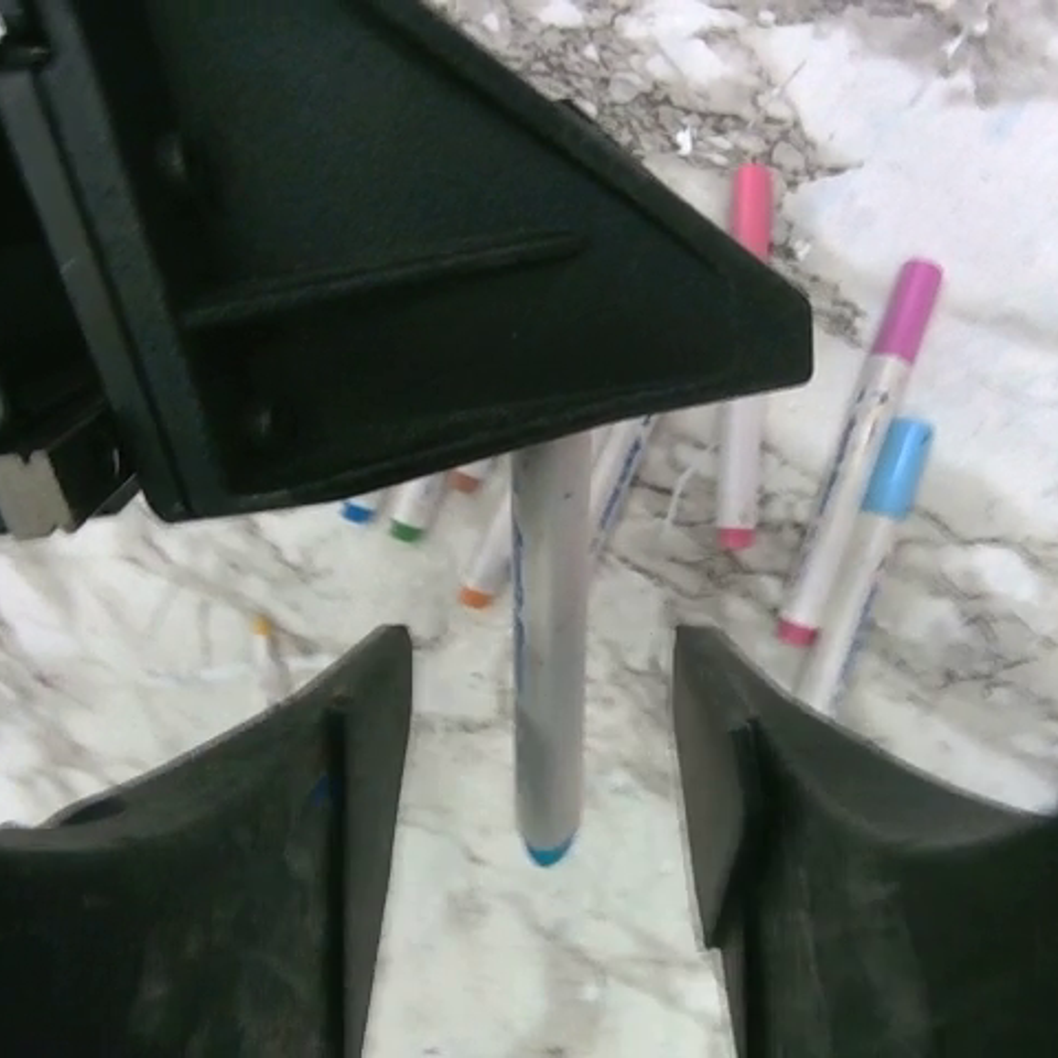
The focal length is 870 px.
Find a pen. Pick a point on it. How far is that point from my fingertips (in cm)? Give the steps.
Where the fingertips would meet: pixel (544, 639), depth ≈ 14.9 cm
Pen: pixel (880, 384), depth ≈ 26.1 cm
Ahead = object depth − fingertip depth = 26.1 − 14.9 = 11.2 cm
Right of the fingertips ≈ 9.6 cm
Down from the fingertips ≈ -6.3 cm
Total distance = √(ahead² + right² + down²) = √(11.2² + 9.6² + (-6.3)²) = 16.0 cm
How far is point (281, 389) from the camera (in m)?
0.110
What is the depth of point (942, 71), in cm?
26.7
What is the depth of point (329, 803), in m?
0.092
